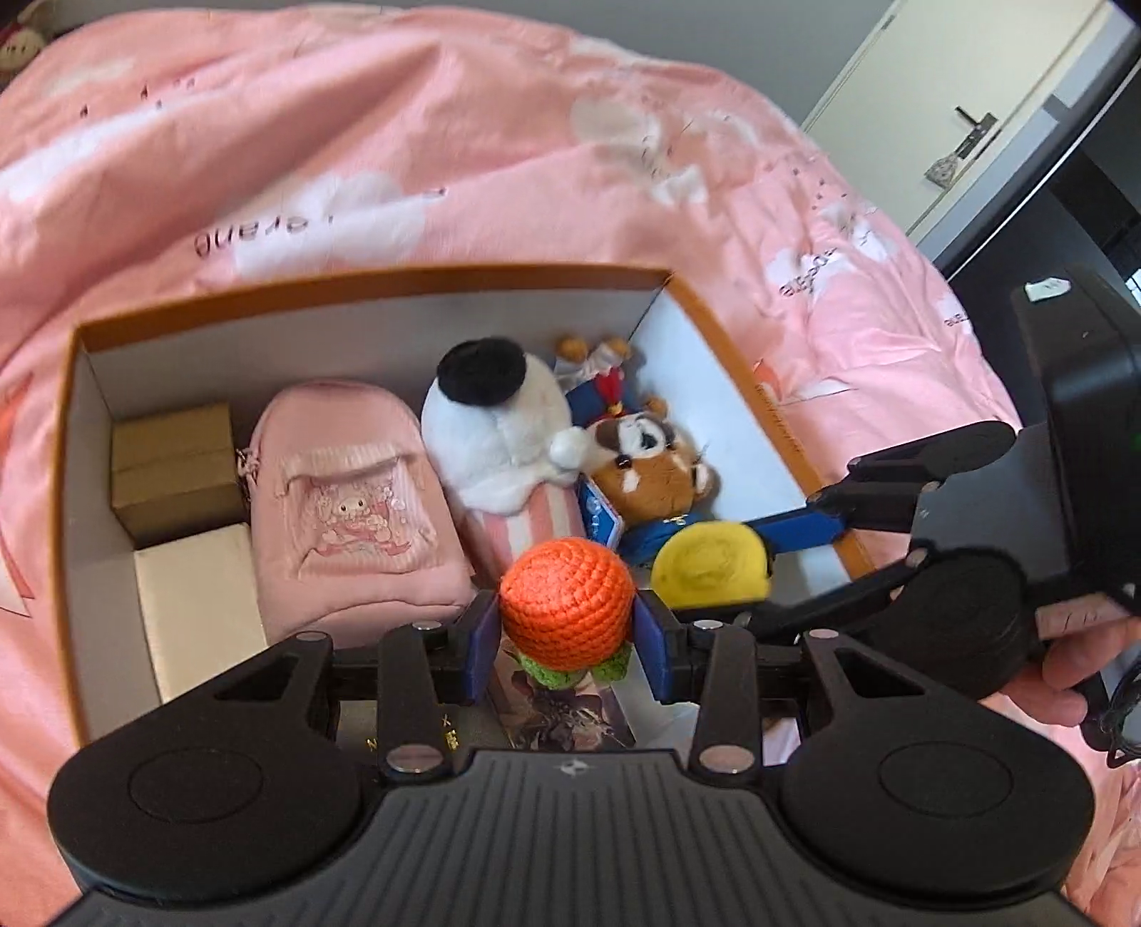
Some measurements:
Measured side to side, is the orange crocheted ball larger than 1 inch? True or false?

true

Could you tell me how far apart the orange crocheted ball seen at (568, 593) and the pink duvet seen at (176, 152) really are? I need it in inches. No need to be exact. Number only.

14

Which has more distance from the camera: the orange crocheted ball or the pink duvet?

pink duvet

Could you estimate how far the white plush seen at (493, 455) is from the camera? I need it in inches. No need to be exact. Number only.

9

